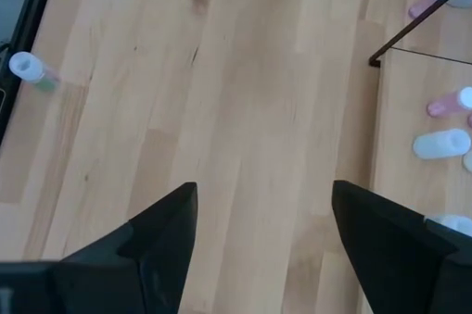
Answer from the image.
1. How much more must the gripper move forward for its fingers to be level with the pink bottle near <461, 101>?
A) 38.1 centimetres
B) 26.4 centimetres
B
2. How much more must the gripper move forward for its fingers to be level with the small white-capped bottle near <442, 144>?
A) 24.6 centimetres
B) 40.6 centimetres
A
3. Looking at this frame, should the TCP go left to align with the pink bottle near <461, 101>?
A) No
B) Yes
A
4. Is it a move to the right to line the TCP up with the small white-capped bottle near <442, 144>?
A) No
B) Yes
B
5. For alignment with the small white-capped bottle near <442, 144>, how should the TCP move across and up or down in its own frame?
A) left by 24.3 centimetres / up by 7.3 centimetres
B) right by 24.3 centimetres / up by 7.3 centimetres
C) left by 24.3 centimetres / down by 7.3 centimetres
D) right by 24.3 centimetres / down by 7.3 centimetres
D
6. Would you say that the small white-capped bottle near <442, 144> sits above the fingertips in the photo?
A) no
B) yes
B
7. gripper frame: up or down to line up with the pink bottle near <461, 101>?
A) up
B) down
B
